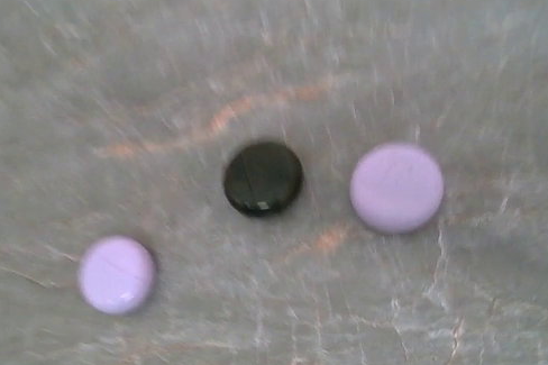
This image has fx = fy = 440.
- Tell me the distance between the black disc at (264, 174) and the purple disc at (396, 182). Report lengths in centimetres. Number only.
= 7.5
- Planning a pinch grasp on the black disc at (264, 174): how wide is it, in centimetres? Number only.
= 4.7
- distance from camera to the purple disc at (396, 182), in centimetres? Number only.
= 23.5
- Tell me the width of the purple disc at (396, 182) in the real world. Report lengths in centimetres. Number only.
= 4.8
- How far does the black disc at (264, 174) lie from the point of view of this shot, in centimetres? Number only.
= 25.9
